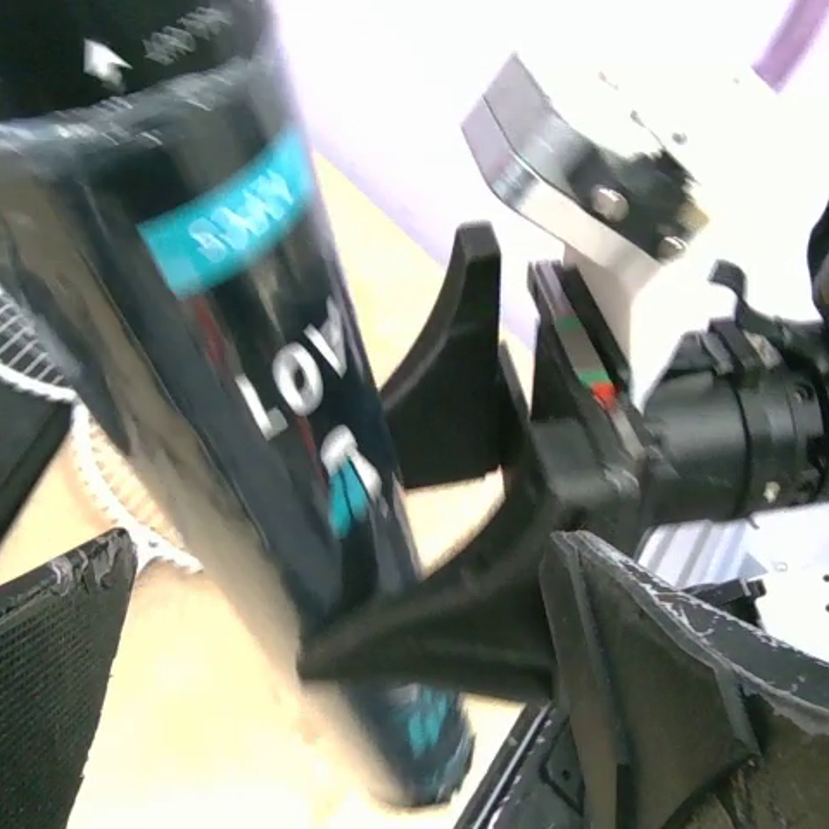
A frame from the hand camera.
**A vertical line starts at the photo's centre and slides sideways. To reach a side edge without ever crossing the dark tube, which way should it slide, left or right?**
right

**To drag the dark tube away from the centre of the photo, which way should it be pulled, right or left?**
left

